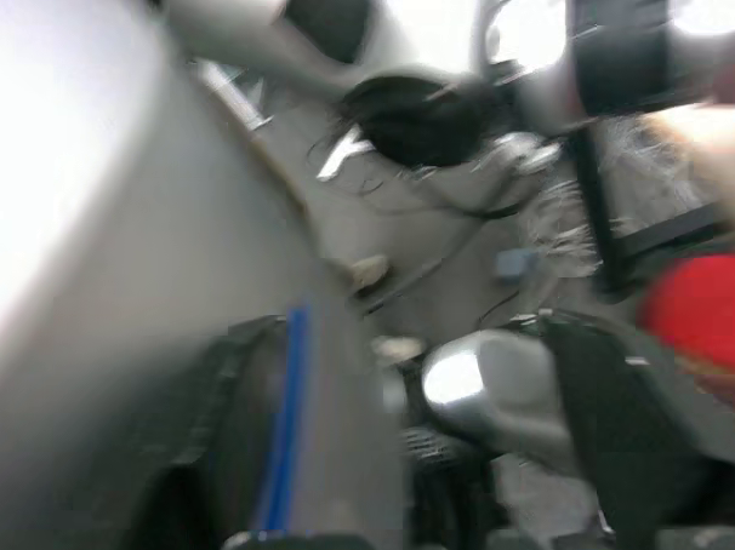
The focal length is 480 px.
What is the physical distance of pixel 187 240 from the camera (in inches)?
5.73

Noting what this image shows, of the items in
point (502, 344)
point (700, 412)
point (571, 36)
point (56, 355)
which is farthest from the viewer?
point (502, 344)

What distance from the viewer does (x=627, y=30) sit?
177mm

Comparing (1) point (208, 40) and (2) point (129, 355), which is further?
(1) point (208, 40)

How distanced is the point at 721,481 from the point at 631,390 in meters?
0.017

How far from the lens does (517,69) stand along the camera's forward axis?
0.200 m

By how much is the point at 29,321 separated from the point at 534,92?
0.196m

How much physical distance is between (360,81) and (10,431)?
18.0cm

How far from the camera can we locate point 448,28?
0.197m

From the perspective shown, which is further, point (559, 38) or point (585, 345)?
point (559, 38)

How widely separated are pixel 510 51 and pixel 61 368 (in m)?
0.193

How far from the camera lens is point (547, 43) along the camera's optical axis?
0.625 ft

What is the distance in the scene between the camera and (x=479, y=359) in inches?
15.17

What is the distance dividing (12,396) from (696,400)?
0.116 metres

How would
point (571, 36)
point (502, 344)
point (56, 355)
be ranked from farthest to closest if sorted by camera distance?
point (502, 344) → point (571, 36) → point (56, 355)

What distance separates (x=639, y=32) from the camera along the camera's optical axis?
0.175 meters

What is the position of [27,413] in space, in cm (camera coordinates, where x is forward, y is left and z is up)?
(8.9, 6.5, -2.6)

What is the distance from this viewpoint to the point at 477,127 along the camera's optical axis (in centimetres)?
21.8

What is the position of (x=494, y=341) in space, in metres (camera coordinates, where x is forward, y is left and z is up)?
(0.403, -0.106, -0.055)

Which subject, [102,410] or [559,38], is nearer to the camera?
[102,410]

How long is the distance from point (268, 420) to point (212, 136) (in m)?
0.125

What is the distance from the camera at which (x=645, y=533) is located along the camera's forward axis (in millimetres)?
70

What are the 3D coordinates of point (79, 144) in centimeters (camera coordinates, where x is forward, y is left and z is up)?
(12.1, 7.4, 3.4)
